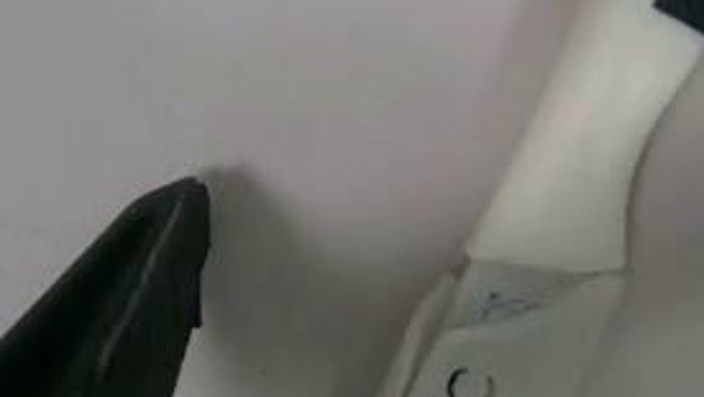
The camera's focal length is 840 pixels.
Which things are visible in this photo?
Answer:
A dark pointed tip, a white jointed object and a pale surface.
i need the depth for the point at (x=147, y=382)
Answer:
about 9.9 centimetres
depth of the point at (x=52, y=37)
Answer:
about 12.6 centimetres
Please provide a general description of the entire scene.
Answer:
A dark, tapered tip, probably a gripper finger, enters from the lower left over a plain, pale surface. On the right is a white object with a smooth, curved upper section and a jointed lower section bearing dark markings. The image is somewhat blurry, and a soft shadow falls near the dark tip.
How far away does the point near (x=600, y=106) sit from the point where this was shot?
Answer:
about 11.6 centimetres
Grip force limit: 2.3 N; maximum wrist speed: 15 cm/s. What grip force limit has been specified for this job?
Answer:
2.3 N
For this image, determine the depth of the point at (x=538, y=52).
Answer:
about 12.2 centimetres
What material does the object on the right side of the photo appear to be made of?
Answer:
It appears to be made of plastic.
